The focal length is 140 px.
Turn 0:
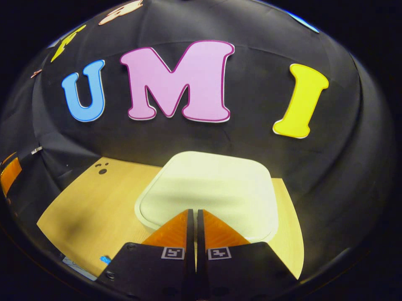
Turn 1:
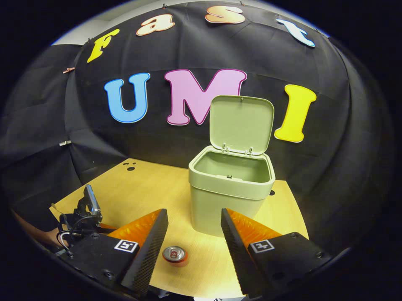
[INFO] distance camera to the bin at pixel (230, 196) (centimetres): 26.0
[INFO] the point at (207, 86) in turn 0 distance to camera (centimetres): 33.2
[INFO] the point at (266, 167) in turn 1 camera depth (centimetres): 33.6
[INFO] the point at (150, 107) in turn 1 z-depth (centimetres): 59.8
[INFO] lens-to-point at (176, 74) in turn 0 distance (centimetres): 31.6
